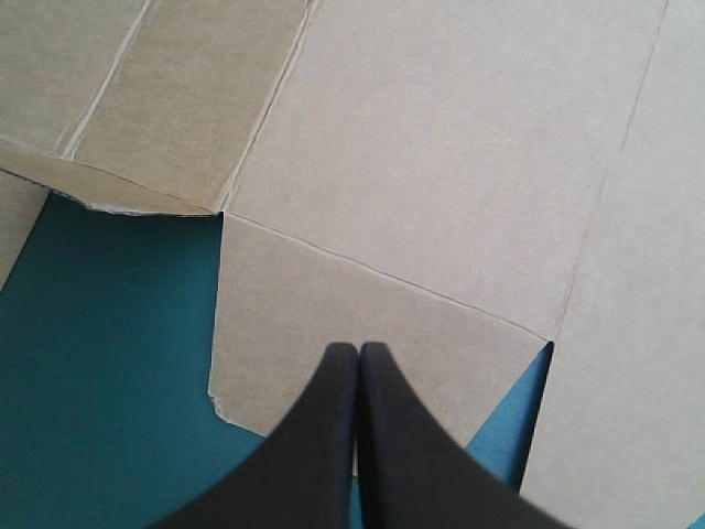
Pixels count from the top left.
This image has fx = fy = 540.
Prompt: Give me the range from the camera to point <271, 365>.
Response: 0.277 m

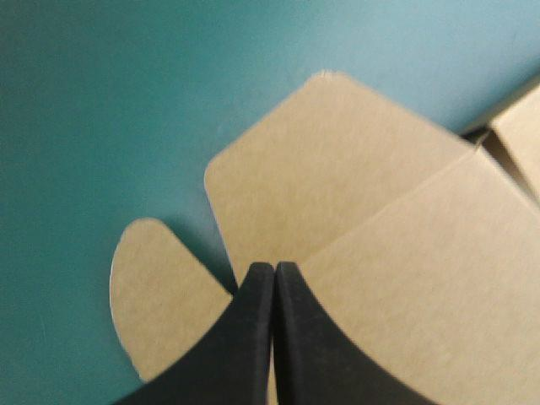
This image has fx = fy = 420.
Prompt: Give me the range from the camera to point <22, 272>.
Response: 0.324 m

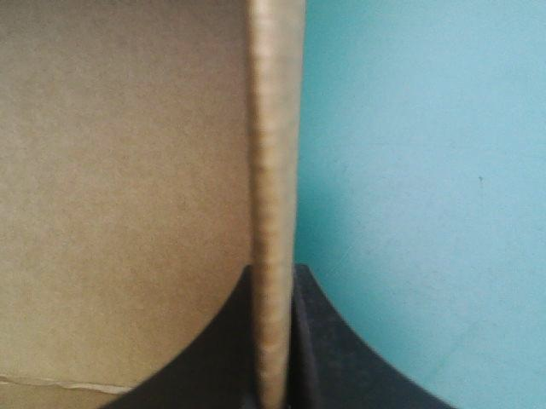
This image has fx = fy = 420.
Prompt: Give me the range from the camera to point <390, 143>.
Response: 0.289 m

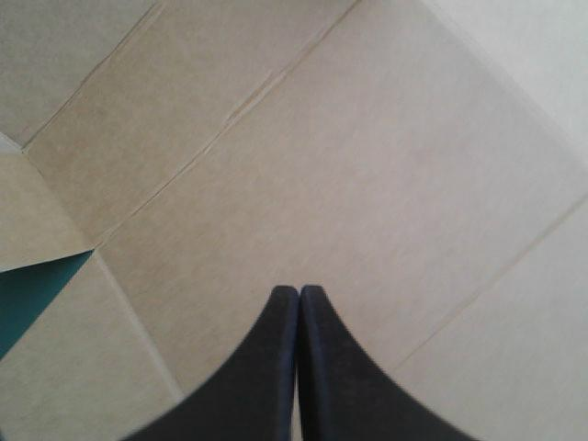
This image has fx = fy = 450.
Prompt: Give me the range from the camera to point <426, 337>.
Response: 0.300 m

